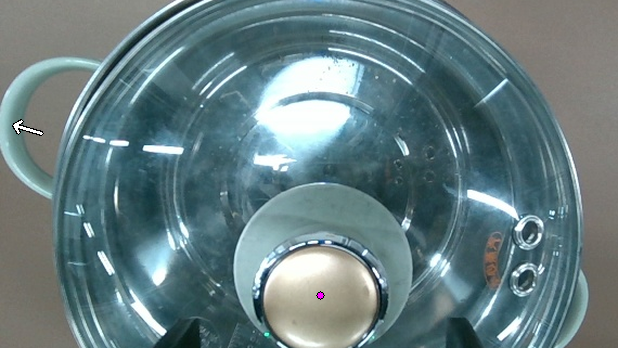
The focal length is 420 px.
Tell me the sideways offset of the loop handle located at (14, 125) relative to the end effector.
14.9 cm to the left
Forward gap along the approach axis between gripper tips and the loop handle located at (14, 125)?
about 4.1 cm
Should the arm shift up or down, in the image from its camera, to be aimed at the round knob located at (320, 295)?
up
